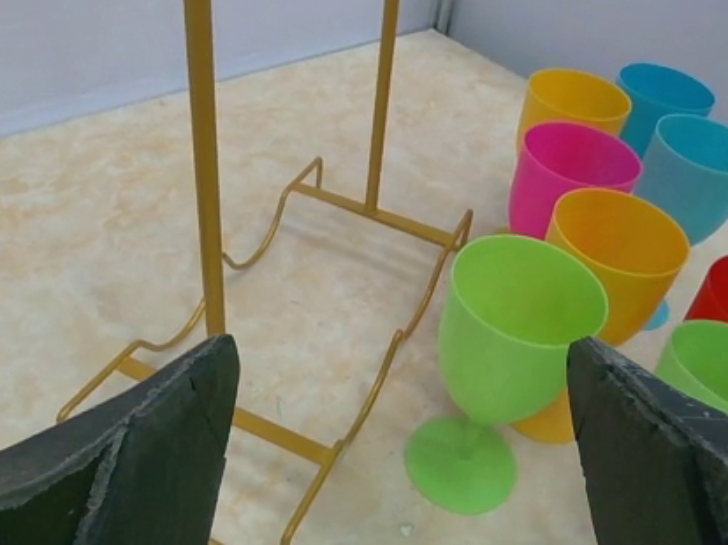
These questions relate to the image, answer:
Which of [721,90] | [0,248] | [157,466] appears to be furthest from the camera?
[721,90]

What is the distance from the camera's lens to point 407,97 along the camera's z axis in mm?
844

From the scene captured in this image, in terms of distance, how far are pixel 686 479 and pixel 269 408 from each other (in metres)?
0.412

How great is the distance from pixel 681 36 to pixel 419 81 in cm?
32.3

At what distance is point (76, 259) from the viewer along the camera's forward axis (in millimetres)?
562

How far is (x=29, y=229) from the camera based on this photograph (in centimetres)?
58.2

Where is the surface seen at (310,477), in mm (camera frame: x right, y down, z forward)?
(-34, 130, 441)

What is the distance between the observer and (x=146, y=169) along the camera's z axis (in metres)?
0.665

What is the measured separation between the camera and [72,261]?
56.0cm

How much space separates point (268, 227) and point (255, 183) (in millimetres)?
67

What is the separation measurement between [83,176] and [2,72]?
147 millimetres

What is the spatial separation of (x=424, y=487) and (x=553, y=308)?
0.147 meters

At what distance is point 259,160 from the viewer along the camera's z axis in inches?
27.53

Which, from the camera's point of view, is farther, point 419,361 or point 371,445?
point 419,361

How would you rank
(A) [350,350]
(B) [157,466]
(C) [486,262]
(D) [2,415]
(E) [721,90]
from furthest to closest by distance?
(E) [721,90] > (A) [350,350] > (D) [2,415] > (C) [486,262] > (B) [157,466]

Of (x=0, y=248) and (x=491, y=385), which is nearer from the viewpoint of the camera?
(x=491, y=385)

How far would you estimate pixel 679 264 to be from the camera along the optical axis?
0.391 metres

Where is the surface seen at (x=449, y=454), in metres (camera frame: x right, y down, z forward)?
(0.058, 0.123, 0.462)

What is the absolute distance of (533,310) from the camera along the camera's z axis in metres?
0.394

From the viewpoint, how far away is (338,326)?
54.2cm

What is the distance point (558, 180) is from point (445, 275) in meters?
0.188

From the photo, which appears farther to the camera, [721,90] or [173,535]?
[721,90]

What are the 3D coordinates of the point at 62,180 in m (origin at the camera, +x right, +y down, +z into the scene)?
(-0.274, -0.084, 0.637)
